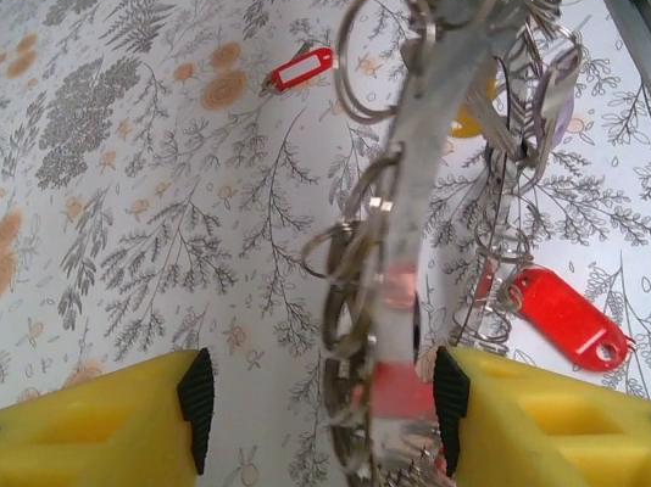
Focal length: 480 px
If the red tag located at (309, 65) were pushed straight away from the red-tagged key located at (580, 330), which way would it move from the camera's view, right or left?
left
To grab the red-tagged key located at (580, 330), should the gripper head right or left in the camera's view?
right
